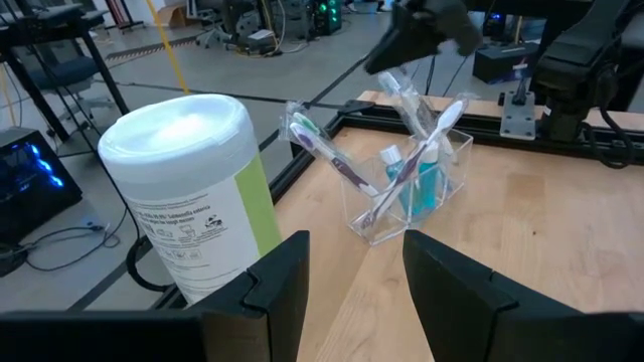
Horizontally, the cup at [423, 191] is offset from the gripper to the right.
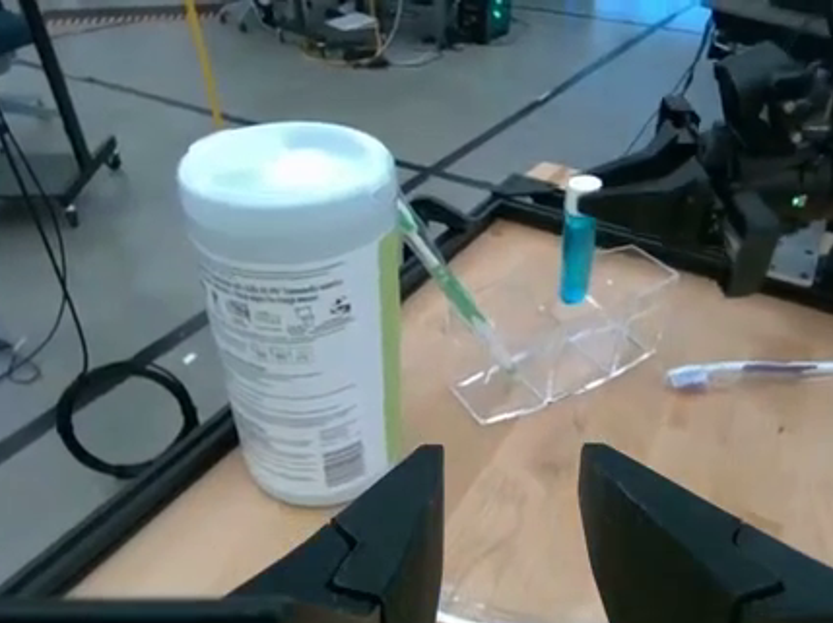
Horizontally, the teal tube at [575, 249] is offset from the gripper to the right.
